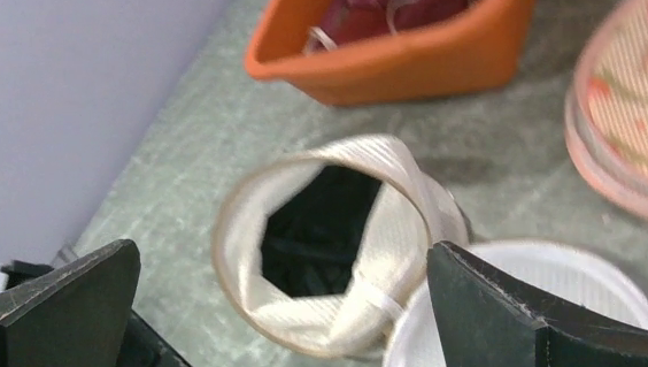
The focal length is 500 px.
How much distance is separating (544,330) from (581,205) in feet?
1.00

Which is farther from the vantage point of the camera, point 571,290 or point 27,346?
point 571,290

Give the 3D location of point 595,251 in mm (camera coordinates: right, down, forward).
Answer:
(175, 44, 328)

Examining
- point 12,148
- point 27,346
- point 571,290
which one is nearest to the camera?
point 27,346

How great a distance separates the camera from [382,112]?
51.6 centimetres

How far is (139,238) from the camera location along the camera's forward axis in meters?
0.68

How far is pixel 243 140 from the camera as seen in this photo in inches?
25.48

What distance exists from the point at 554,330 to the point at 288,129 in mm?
532

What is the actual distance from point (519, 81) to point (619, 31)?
3.47 inches

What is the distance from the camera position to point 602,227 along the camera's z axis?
0.33m

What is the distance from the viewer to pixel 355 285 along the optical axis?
13.95 inches

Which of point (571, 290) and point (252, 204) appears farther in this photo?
point (252, 204)

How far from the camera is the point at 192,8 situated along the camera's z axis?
0.89 metres

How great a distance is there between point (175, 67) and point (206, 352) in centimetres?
56.2

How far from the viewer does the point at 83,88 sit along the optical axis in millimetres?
783

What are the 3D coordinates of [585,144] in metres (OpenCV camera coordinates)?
(0.172, -0.026, 0.336)

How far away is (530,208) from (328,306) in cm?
16.4

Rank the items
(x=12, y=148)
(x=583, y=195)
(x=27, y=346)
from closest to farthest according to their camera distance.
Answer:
(x=27, y=346)
(x=583, y=195)
(x=12, y=148)

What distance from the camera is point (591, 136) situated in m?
0.33

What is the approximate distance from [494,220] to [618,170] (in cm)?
9.4

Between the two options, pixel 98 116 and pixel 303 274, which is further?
pixel 98 116

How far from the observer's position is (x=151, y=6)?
2.743 feet

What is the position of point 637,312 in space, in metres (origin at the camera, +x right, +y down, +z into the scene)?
(0.174, 0.072, 0.283)
